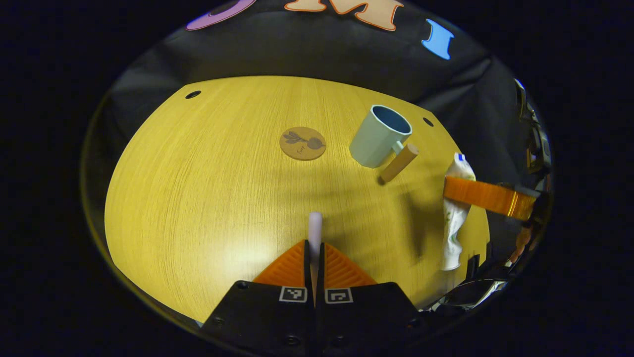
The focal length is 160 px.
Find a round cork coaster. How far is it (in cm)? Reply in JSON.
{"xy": [302, 142], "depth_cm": 27.1}
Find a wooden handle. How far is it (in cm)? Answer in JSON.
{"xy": [408, 152], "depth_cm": 17.5}
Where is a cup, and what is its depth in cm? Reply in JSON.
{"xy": [384, 132], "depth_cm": 20.0}
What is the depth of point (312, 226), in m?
0.14
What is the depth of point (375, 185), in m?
0.26
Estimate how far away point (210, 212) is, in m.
0.18
